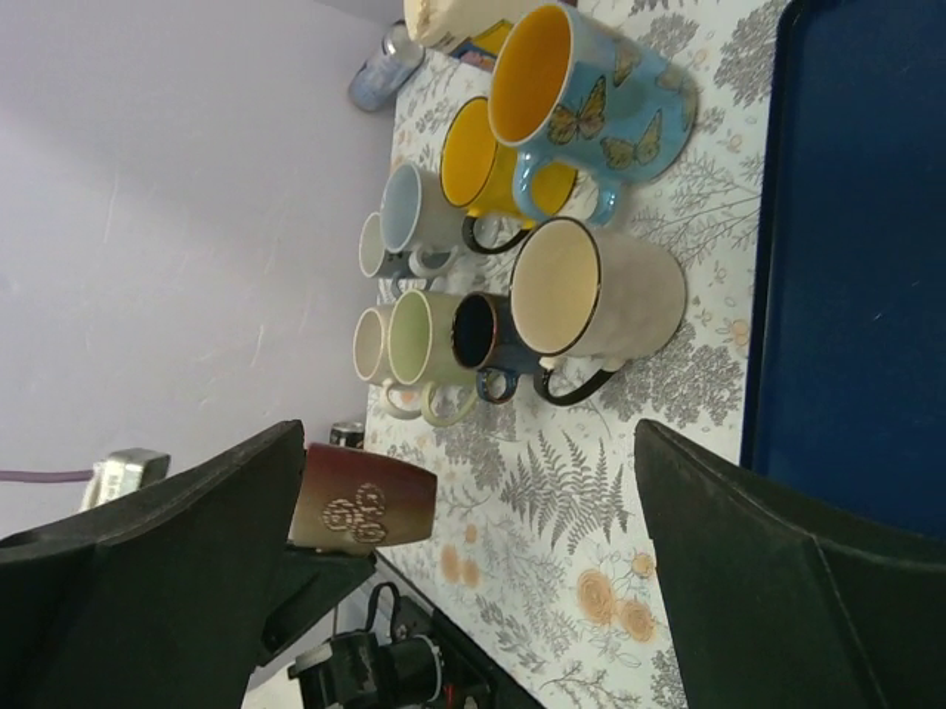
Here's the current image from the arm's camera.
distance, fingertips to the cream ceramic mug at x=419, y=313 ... 40.7 centimetres
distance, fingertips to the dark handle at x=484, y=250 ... 35.0 centimetres
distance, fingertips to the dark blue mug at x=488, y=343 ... 31.3 centimetres
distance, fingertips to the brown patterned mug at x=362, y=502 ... 22.5 centimetres
